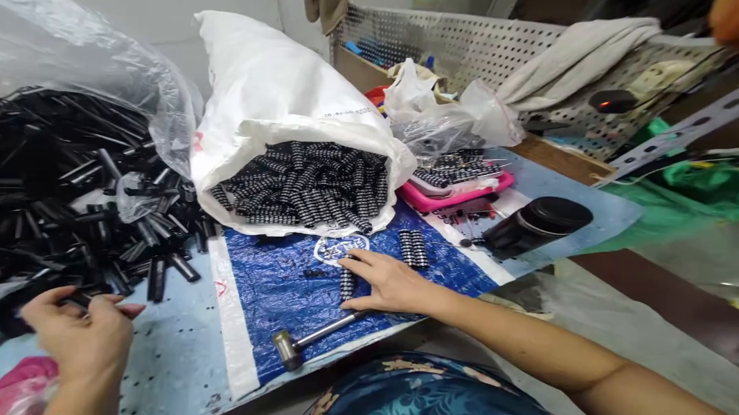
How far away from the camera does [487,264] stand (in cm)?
42.4

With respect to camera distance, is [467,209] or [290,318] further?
[467,209]

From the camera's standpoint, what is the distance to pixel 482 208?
21.80 inches

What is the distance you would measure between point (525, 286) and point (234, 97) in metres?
0.842

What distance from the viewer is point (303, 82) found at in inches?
16.58

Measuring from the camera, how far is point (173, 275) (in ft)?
1.096

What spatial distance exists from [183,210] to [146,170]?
0.134 metres

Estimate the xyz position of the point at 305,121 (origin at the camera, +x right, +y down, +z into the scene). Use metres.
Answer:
(-0.096, -0.164, 0.315)

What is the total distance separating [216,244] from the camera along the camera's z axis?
387mm

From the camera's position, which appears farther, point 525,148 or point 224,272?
point 525,148

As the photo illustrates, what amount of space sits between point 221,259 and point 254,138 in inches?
11.49

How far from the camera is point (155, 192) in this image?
36.0 cm

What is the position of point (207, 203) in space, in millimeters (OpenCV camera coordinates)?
(-253, -9, 302)

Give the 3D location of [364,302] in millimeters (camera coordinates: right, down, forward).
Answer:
(-8, 184, 305)

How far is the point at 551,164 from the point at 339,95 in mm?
436

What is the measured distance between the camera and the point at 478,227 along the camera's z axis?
0.507 meters

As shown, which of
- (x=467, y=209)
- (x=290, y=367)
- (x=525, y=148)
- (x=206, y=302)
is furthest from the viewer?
(x=467, y=209)

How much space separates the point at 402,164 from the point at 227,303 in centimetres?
41.6

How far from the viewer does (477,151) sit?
524 millimetres

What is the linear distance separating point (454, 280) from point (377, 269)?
169mm

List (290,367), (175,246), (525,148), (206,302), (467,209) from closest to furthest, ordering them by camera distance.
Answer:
(290,367), (206,302), (175,246), (525,148), (467,209)

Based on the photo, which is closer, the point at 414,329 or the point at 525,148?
the point at 414,329

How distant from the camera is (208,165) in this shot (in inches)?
15.15
